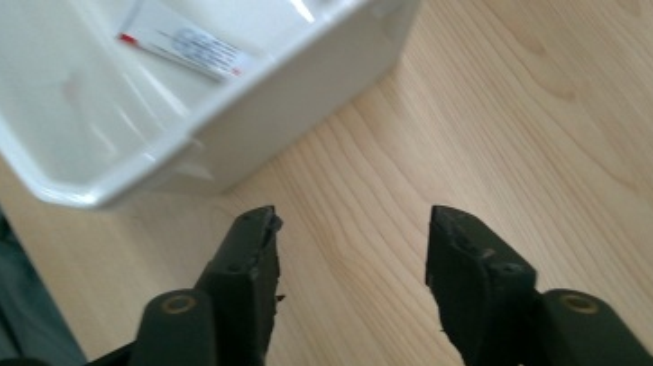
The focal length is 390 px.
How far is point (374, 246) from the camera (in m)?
0.243
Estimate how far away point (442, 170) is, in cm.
24.0
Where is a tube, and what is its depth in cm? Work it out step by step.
Pixel: (183, 42)
Edges: (179, 62), (196, 26)
Size in pixels = sqrt((196 - 179)**2 + (62 - 26)**2) = 40 px
Actual size ~ 2.5 cm
Distance from the camera = focal length * actual size / size in pixels = 390 * 2.5 / 40 = 24.4 cm
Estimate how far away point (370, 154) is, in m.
0.244
